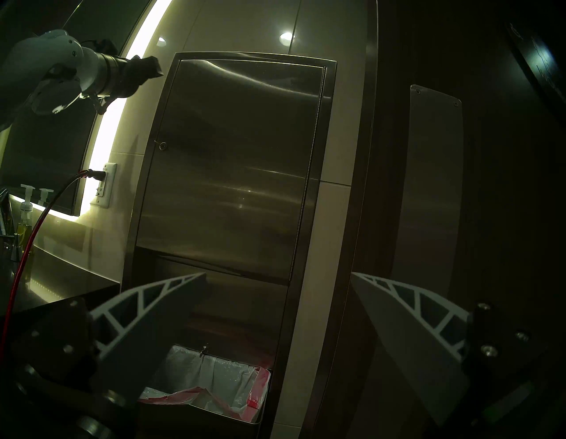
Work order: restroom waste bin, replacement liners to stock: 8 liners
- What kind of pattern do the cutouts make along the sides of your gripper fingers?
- The cutouts form a truss-like lattice of angled struts.
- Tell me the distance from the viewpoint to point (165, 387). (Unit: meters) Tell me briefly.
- The camera is separated from point (165, 387) by 0.428 meters.
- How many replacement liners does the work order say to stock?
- 8 liners
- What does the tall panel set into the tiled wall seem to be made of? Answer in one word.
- Metal
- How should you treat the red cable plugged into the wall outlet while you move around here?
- Keep your arms clear of the red cable so you don't snag it or pull it out of the outlet.
